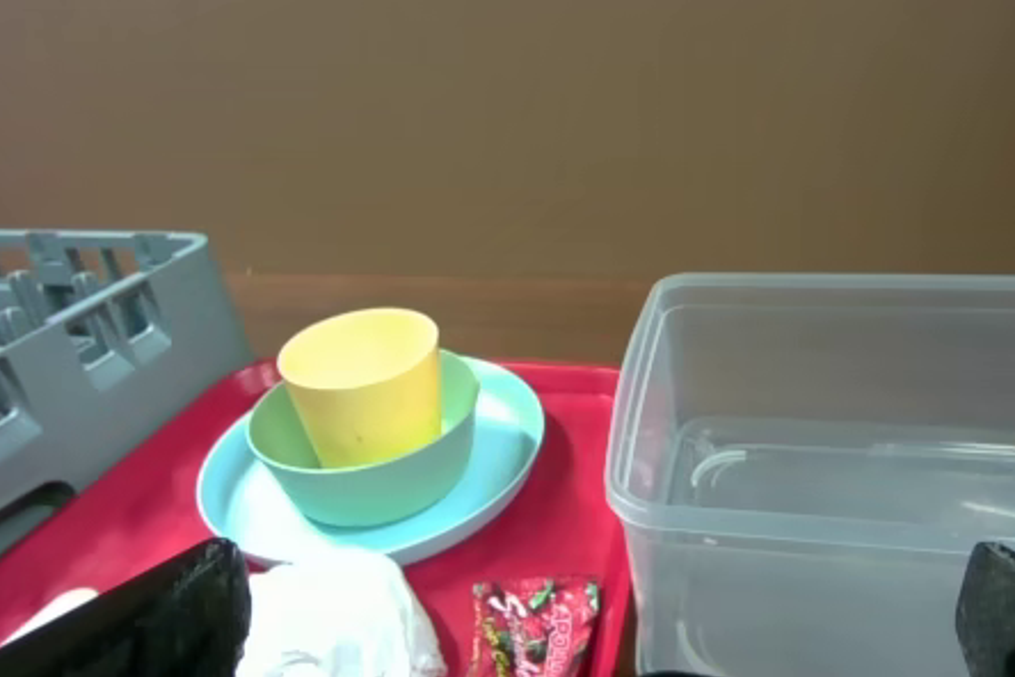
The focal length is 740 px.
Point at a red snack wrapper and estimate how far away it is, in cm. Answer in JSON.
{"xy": [536, 614], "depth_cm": 30.8}
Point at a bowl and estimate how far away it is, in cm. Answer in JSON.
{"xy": [373, 492], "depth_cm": 34.1}
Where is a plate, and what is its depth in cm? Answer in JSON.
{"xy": [252, 515], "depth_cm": 37.9}
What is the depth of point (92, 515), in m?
0.385
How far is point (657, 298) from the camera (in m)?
0.360
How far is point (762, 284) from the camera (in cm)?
36.8
